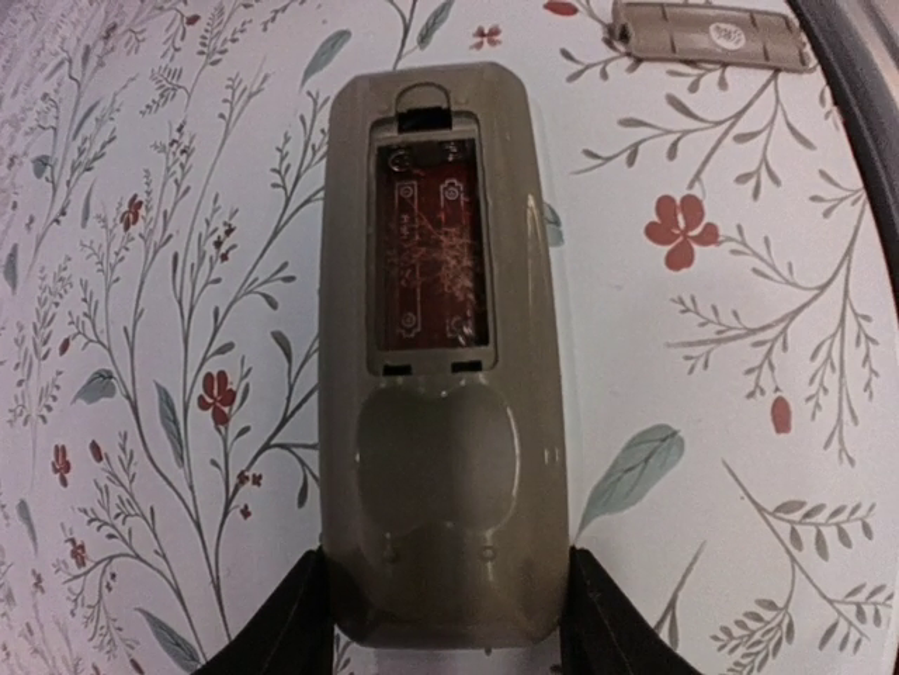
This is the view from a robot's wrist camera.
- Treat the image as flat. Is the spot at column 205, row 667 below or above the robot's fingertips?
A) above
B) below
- B
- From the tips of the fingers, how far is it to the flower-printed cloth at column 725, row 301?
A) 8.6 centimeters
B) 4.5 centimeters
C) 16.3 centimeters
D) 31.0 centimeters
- A
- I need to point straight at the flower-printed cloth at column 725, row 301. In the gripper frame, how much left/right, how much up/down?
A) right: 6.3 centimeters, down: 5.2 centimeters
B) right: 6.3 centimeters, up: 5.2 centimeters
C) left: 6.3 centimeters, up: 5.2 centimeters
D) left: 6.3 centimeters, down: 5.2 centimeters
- B
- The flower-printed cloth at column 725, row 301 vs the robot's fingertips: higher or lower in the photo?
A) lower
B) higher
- B
